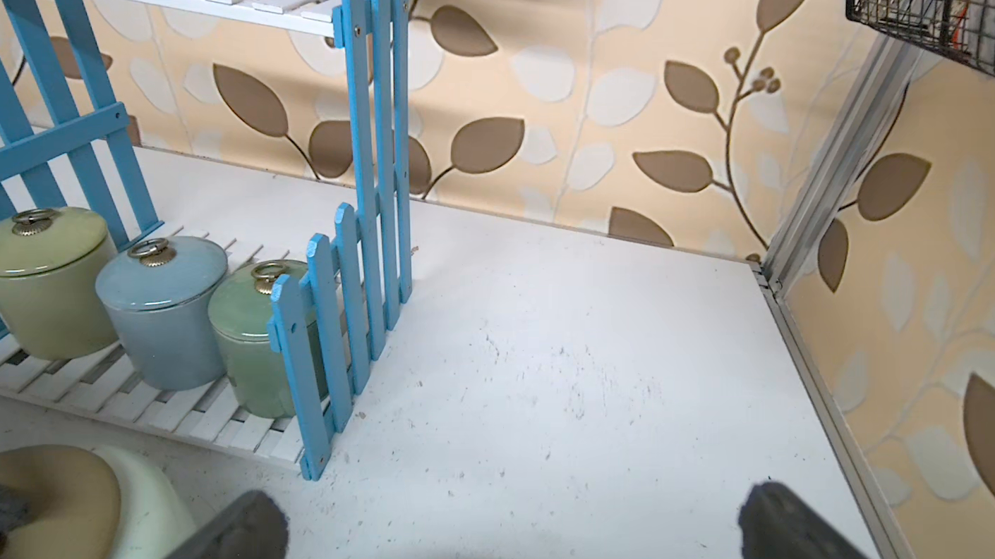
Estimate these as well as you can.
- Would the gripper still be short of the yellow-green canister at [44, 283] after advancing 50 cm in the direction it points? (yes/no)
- No.
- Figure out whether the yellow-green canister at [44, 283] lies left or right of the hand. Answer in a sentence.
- Relative to the gripper, the yellow-green canister at [44, 283] is on the left.
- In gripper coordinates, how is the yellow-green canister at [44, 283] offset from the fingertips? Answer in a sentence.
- Using the gripper's own axes, the move from the fingertips to the yellow-green canister at [44, 283] is 33.5 cm left, 8.6 cm down and 23.0 cm forward.
